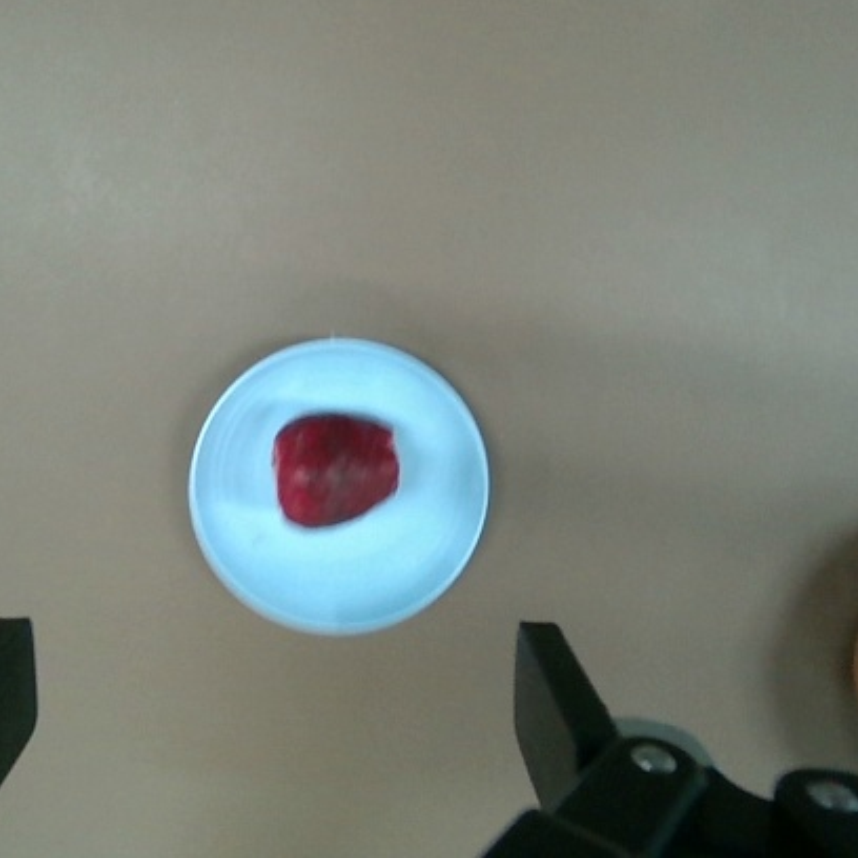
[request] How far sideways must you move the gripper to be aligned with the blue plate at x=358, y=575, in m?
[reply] Right: 0.032 m.
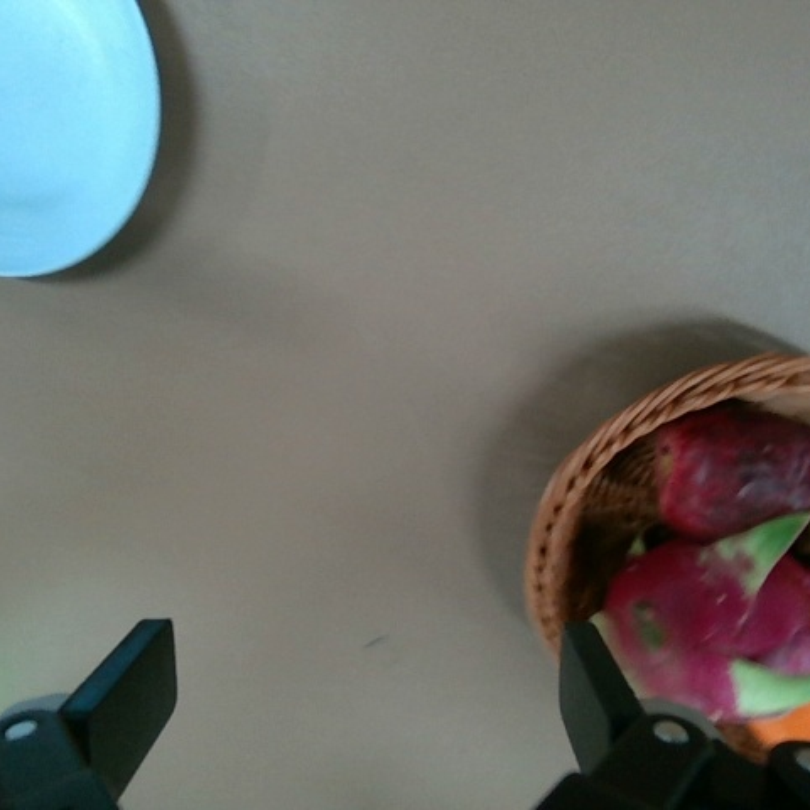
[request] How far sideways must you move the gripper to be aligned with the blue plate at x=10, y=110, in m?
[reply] Left: 0.209 m.
